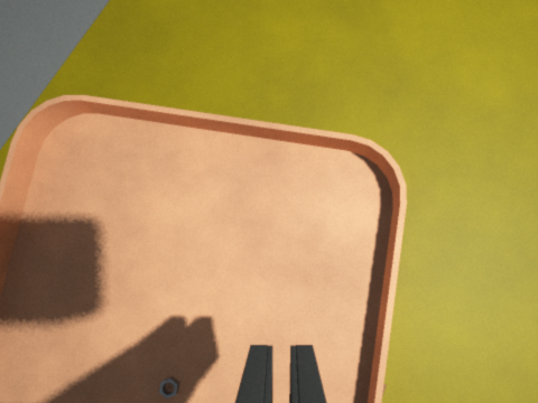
[INFO] lateral correction for the tray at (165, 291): left
[INFO] in-plane offset from the gripper axis to the nut: 7 centimetres to the left and 7 centimetres down
[INFO] pixel (8, 369) L/R of the fingertips: left
[INFO] the nut offset from the jaw tips along pointing direction: 8 centimetres
[INFO] Euclidean distance to pixel (151, 180) from fingertips: 16 centimetres
[INFO] the tray distance along gripper axis: 11 centimetres
